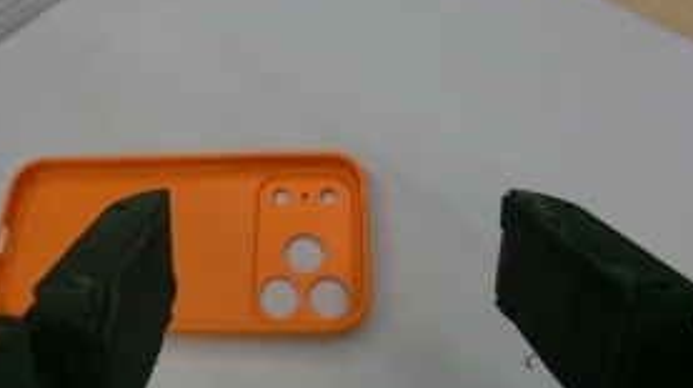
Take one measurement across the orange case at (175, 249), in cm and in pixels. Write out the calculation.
Real size ≈ 7.4 cm
Edges: (175, 156), (175, 331)
Apparent size = 331 - 156 = 175 px
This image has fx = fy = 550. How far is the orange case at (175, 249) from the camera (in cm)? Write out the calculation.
Distance = focal length * real size / apparent size = 550 * 7.4 / 175 = 23.3 cm
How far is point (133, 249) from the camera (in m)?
0.081
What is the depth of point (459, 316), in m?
0.209
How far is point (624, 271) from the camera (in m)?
0.071
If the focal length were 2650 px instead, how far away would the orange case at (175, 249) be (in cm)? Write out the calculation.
Distance = focal length * real size / apparent size = 2650 * 7.4 / 175 = 112.1 cm
